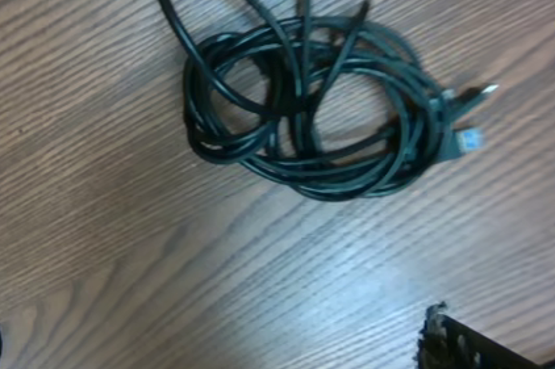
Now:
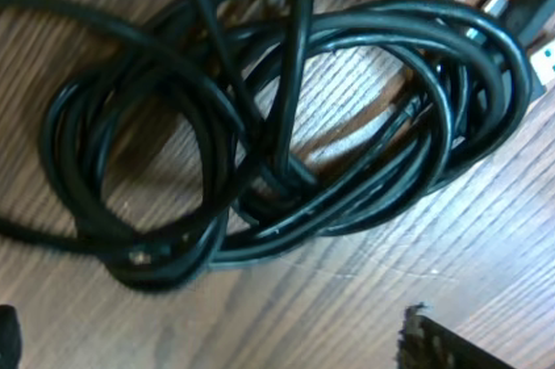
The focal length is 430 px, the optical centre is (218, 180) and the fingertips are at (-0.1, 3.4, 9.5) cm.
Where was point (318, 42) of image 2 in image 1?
[351, 65]
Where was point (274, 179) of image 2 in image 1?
[300, 131]
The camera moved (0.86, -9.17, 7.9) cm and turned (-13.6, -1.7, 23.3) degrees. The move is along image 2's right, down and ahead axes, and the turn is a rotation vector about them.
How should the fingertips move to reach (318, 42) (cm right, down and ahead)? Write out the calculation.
Same point in image 1: (351, 65)
Lens distortion: small
With the camera's turn undone = (351, 65) rotated by (13.6, 1.7, -23.3) degrees = (295, -107)
Shift in y = -107 − 42 = -149 px
Pixels from centre = -107 − 180 = -287 px
Depth = (focal length × move down − pixels from centre × move ahead) ÷ shift = (430 × (-9.17) − (-287) × 7.9) ÷ (-149) = (-3943.1 − (-2267.3)) ÷ (-149) = -1675.8 ÷ (-149) = 11.2 cm
Right of the camera = (x − centre x) × depth ÷ focal length = (318 − 218) × 11.2 ÷ 430 = 2.6 cm
Down from the camera = (y − centre y) × depth ÷ focal length = (42 − 180) × 11.2 ÷ 430 = -3.6 cm
From the fingertips = (right, down, depth) − fingertips = (2.6, -3.6, 11.2) − (-0.1, 3.4, 9.5) = (2.7, -7.0, 1.7) cm
If I closed now, would that point be between the fingertips? no
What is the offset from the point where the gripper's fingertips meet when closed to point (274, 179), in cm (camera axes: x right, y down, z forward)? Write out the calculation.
Same point in image 1: (300, 131)
Lens distortion: small
With the camera's turn undone = (300, 131) rotated by (13.6, 1.7, -23.3) degrees = (269, -9)
Shift in y = -9 − 179 = -188 px
Pixels from centre = -9 − 180 = -189 px
Depth = (focal length × move down − pixels from centre × move ahead) ÷ shift = (430 × (-9.17) − (-189) × 7.9) ÷ (-188) = (-3943.1 − (-1493.1)) ÷ (-188) = -2450 ÷ (-188) = 13.0 cm
Right of the camera = (x − centre x) × depth ÷ focal length = (274 − 218) × 13.0 ÷ 430 = 1.7 cm
Down from the camera = (y − centre y) × depth ÷ focal length = (179 − 180) × 13.0 ÷ 430 = 0.0 cm
From the fingertips = (right, down, depth) − fingertips = (1.7, 0.0, 13.0) − (-0.1, 3.4, 9.5) = (1.8, -3.4, 3.5) cm
If I closed now, would that point be between the fingertips? no
